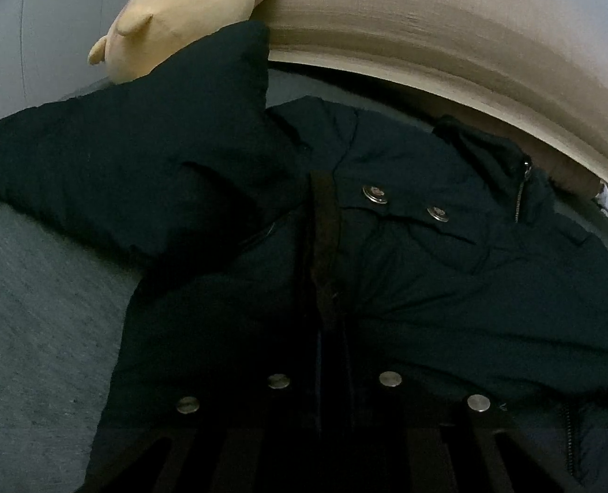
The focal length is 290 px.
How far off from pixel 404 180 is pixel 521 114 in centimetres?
40.9

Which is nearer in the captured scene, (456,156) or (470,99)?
(456,156)

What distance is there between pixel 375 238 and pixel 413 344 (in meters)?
0.06

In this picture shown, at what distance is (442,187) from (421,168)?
2.3 centimetres

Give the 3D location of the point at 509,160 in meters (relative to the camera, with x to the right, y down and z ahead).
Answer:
(0.202, -0.087, 0.224)

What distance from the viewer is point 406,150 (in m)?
0.22

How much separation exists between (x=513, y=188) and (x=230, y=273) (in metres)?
0.26

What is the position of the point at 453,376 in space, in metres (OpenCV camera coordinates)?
(0.075, 0.066, 0.121)

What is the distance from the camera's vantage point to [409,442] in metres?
0.06

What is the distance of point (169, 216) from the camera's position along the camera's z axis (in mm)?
115

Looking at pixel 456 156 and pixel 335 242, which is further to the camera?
pixel 456 156

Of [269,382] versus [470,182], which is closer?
[269,382]

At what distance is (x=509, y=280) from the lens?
0.16 m

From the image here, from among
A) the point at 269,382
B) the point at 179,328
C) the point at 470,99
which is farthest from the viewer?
the point at 470,99

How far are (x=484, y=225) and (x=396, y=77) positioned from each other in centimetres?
36.9

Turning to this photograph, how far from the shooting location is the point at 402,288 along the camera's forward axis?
0.485ft

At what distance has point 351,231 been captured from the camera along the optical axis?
159 mm

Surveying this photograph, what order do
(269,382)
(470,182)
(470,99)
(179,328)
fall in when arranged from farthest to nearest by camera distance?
(470,99)
(470,182)
(179,328)
(269,382)

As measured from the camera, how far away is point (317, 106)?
232mm

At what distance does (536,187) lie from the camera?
227 millimetres

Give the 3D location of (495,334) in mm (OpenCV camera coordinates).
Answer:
(111, 51, 136)

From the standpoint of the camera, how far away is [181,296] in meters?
0.13

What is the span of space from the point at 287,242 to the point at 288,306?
37mm
